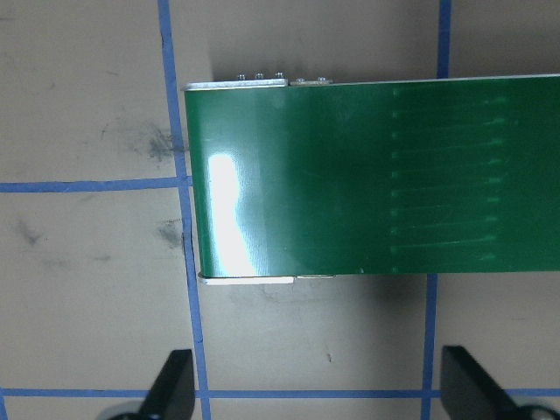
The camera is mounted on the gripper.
Question: camera to point 39,152 longer than camera to point 331,259? Return JSON.
Answer: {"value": true}

Question: camera to point 484,151 longer than camera to point 115,40? Return JSON.
Answer: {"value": false}

Question: the depth at point 378,199 in millimeters? Return JSON.
Answer: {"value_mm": 322}

